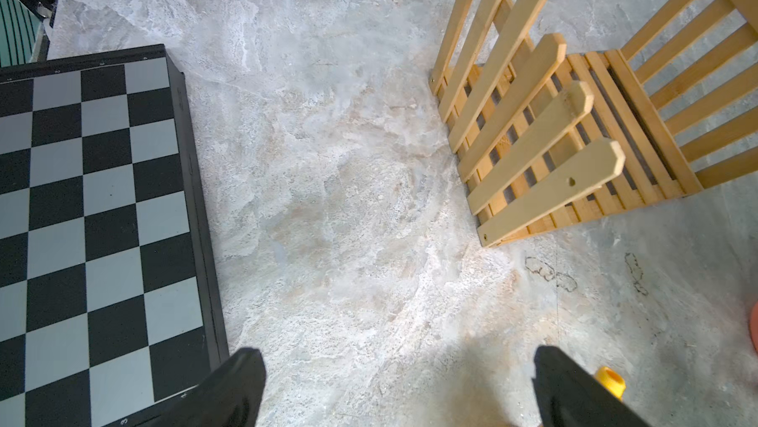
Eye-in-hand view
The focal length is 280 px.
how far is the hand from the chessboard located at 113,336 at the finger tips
Roughly 0.230 metres

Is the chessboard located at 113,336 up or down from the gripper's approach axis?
Down

